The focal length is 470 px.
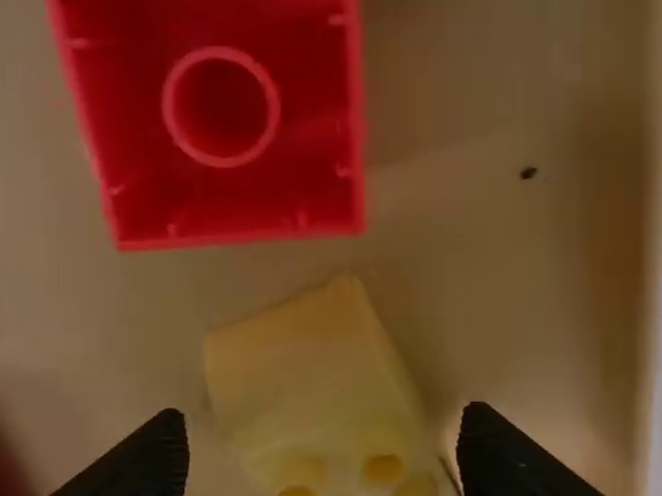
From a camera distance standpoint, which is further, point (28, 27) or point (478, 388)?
point (478, 388)

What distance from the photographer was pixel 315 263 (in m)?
0.088

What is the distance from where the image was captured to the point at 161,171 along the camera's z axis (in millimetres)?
65

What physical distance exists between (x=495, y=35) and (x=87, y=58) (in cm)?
5.8

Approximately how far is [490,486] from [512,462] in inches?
0.48

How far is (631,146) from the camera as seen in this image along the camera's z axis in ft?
0.267

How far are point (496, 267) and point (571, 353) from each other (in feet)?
0.089

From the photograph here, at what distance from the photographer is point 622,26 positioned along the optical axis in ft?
0.241

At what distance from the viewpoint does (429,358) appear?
0.319ft

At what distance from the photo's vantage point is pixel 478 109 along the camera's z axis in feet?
0.258

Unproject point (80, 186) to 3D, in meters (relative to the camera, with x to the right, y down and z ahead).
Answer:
(-0.044, -0.011, 0.081)

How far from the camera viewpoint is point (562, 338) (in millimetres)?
96

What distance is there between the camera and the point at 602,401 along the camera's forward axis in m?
0.102

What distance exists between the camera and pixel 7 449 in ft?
0.341

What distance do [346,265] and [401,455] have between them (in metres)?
0.035

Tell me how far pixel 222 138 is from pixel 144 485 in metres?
0.054

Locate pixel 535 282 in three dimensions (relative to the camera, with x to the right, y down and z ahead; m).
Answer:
(0.039, 0.007, 0.091)

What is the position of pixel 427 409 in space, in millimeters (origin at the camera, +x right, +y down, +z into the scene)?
(21, 35, 102)

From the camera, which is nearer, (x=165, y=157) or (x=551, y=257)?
(x=165, y=157)

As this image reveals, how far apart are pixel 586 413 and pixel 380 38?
9.0cm
